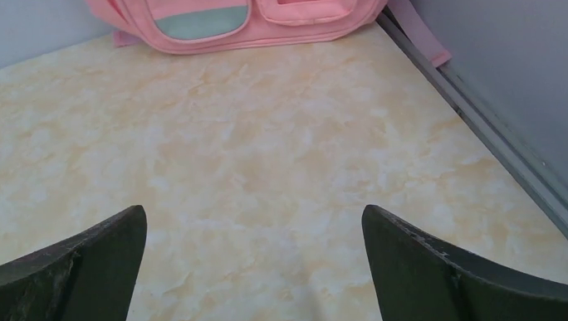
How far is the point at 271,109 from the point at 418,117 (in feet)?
0.486

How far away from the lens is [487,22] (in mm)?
367

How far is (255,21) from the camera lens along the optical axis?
1.371 feet

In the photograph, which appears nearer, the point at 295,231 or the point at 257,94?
the point at 295,231

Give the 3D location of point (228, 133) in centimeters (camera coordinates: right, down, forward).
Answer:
(-5.8, -2.8, 37.3)

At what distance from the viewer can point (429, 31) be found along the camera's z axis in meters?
0.455

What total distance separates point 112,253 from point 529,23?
0.373 meters

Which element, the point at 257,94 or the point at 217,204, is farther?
the point at 257,94

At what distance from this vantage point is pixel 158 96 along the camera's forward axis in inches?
16.46

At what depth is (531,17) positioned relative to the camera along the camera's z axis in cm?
31.9

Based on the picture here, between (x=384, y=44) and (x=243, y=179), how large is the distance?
0.236 meters

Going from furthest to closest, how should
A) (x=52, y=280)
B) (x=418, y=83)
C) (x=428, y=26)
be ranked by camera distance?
(x=428, y=26)
(x=418, y=83)
(x=52, y=280)

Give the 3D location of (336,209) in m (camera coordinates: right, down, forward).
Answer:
(0.045, 0.042, 0.310)

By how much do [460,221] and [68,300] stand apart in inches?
11.22

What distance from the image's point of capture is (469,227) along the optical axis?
0.289 m

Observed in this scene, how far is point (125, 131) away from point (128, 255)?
0.302 m

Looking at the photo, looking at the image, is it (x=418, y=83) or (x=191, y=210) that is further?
(x=418, y=83)

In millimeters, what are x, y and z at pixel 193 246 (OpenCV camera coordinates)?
(-78, 74, 303)

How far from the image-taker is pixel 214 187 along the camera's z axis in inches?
13.26

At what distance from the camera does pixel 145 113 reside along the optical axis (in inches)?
15.91

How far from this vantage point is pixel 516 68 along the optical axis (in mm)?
352

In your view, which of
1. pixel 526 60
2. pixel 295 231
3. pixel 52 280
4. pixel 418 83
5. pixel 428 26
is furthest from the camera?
pixel 428 26

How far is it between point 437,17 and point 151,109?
0.353 m
